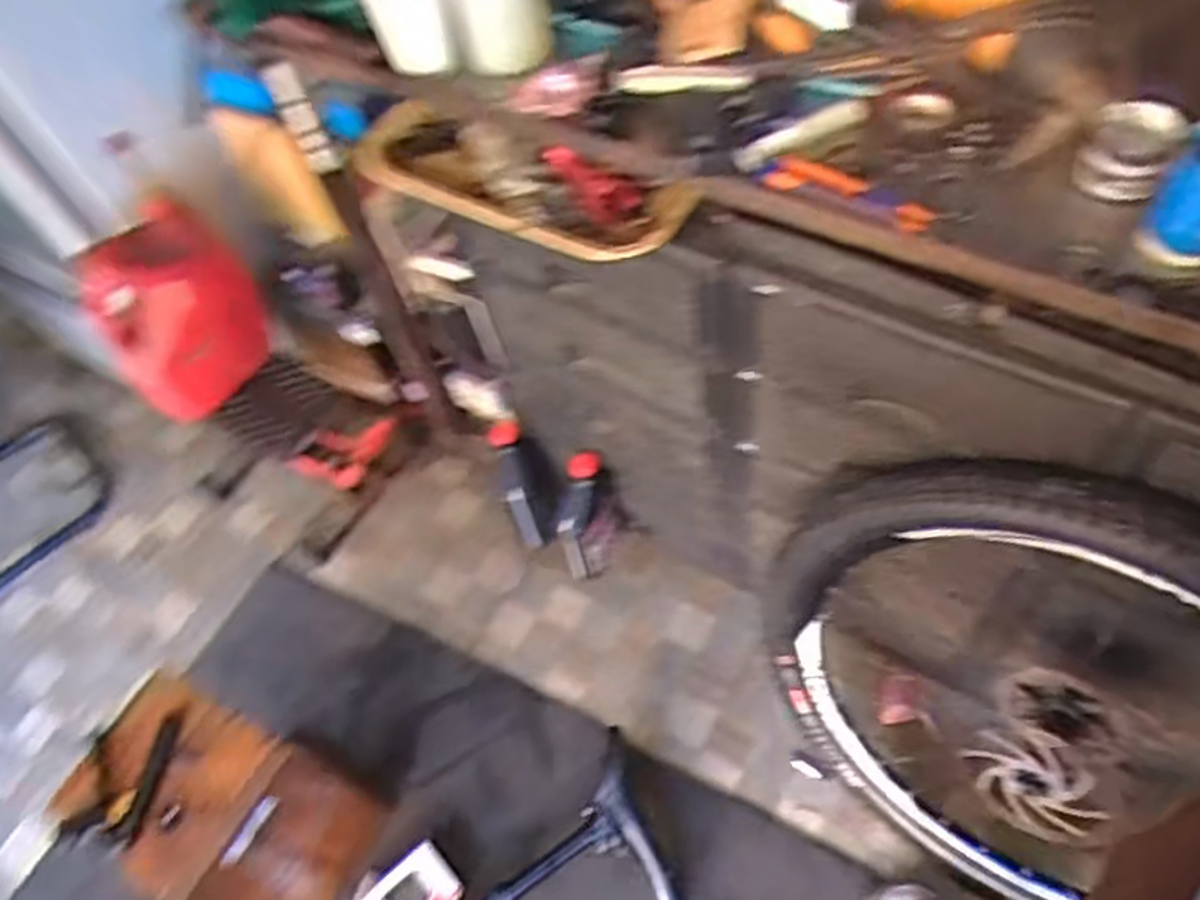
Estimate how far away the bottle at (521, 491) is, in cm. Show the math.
Edges: (507, 419), (543, 547)
Physical size ≈ 21.2 cm
Apparent size = √((543 - 507)² + (547 - 419)²) = 133 px
Focal length ≈ 930 px
Depth = focal length × physical size / apparent size = 930 × 21.2 / 133 = 148.2 cm
